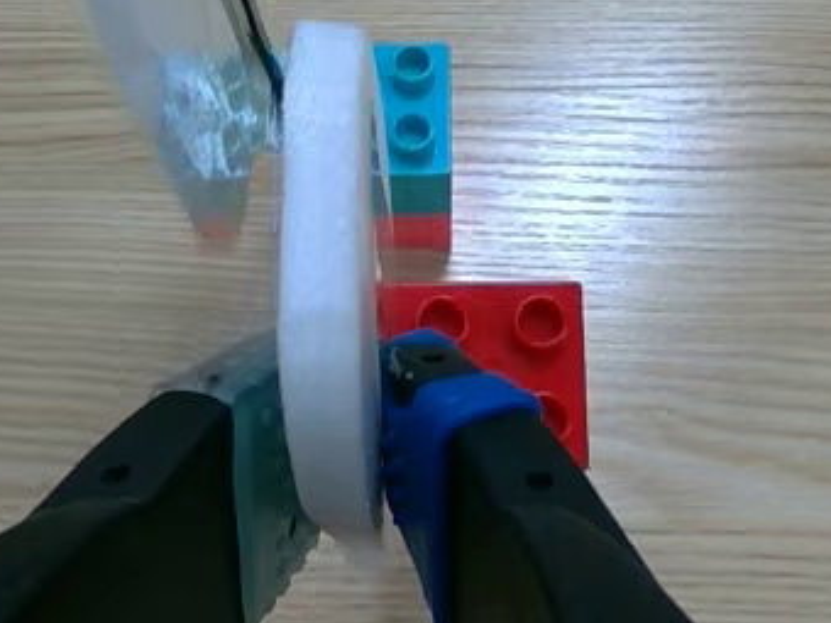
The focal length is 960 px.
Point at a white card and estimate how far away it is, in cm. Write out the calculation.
Position in the image: (328, 228)
Endpoints: (328, 23), (328, 531)
Apparent span = 531 - 23 = 508 px
Physical span ≈ 5.5 cm
Depth = focal length · physical span / apparent span = 960 · 5.5 / 508 = 10.4 cm
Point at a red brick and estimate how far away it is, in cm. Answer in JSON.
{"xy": [492, 328], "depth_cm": 16.2}
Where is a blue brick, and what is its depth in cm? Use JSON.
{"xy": [411, 120], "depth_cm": 20.3}
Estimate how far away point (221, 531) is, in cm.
10.2
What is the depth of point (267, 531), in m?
0.115
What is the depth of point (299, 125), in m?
0.096
